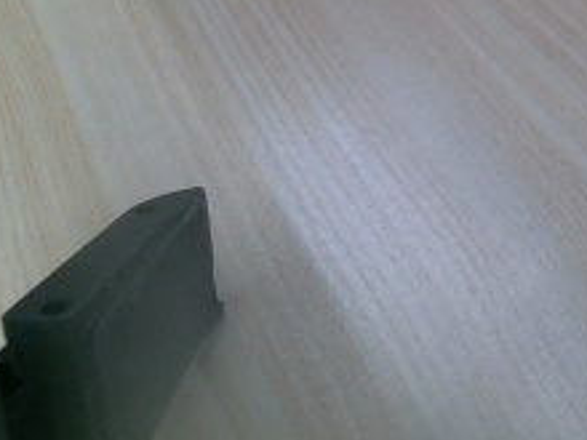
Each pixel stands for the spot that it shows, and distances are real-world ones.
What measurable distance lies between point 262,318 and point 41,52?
0.11 m

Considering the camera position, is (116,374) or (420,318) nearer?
(116,374)

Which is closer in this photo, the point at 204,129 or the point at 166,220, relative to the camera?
the point at 166,220

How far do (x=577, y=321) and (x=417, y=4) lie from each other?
10.1 centimetres

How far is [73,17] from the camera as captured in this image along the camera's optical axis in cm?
18.2

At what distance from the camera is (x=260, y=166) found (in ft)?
0.48

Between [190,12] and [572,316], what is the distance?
13.4cm

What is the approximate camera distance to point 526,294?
0.12 metres

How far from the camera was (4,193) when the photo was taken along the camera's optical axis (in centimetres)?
15.5

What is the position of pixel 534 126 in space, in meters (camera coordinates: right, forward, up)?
(0.061, 0.137, 0.023)

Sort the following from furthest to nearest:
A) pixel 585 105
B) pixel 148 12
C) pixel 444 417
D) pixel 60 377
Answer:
pixel 148 12, pixel 585 105, pixel 444 417, pixel 60 377

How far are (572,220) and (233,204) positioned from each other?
79mm

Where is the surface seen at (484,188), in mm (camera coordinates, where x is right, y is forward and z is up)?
(45, 132, 7)

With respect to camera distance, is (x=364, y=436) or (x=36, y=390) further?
(x=364, y=436)

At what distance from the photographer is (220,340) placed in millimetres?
127

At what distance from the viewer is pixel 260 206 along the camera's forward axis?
0.14m

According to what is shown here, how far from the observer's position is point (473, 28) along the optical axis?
15.6cm

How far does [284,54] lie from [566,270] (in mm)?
94

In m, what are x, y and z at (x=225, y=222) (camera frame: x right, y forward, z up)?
(-0.015, 0.140, 0.000)

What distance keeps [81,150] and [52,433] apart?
98 millimetres

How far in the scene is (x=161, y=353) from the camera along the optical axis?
84 mm

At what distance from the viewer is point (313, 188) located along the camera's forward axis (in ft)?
0.46

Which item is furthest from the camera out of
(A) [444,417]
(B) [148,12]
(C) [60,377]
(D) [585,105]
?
(B) [148,12]
